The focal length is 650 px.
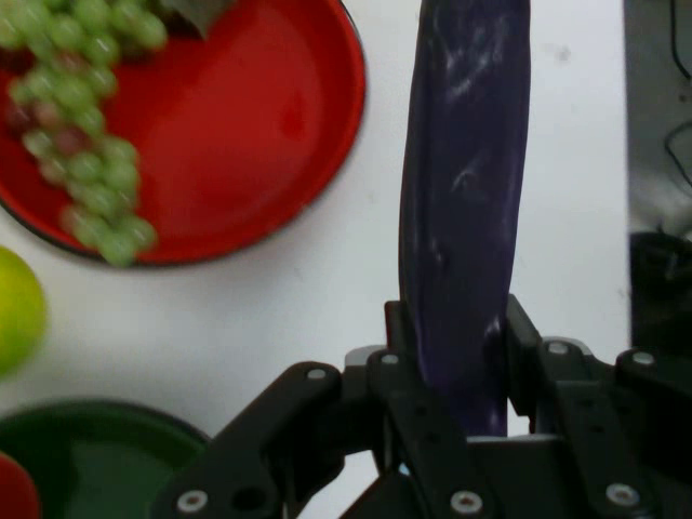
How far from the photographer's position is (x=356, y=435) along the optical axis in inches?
5.71

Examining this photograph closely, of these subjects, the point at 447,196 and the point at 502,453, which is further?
the point at 447,196

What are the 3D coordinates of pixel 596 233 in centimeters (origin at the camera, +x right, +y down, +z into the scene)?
(16.4, -1.7, 43.3)

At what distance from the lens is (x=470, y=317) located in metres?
0.173

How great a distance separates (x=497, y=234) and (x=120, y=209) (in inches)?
10.15

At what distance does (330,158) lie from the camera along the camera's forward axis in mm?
407

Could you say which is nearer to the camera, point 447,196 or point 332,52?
point 447,196

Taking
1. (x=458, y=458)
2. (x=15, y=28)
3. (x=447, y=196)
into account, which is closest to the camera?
(x=458, y=458)

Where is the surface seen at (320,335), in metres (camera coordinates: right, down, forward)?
(-0.016, 0.047, 0.397)

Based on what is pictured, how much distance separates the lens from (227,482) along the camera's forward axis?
0.108 meters

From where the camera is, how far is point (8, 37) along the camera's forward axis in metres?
0.365

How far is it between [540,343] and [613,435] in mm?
50

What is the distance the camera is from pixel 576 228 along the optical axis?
43.3 centimetres

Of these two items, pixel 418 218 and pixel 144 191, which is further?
pixel 144 191

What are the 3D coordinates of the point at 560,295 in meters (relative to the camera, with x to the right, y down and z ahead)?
(0.136, 0.024, 0.417)

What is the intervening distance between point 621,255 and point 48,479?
36.7 cm

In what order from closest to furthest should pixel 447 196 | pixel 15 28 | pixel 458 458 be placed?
1. pixel 458 458
2. pixel 447 196
3. pixel 15 28

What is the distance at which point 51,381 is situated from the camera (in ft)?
1.241

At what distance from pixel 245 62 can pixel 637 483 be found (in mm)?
387

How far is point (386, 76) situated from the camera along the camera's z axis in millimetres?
452

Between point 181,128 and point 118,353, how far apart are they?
14.5 cm

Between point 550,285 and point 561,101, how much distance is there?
0.139 meters

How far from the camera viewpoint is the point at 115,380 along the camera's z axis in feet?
1.252
